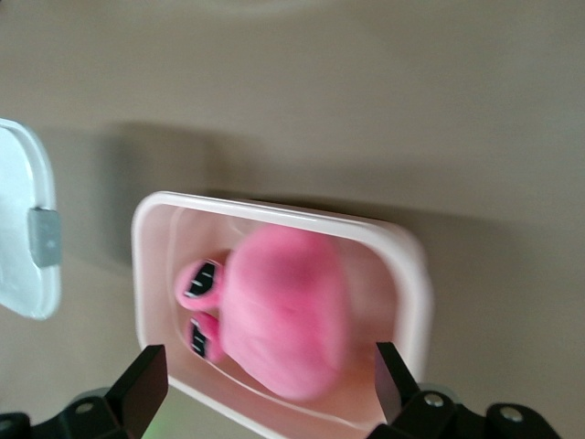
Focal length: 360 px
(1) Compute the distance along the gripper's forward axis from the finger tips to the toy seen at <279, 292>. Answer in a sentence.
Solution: Looking down the gripper's axis, the fingertips are behind the toy seen at <279, 292> by 17.6 cm.
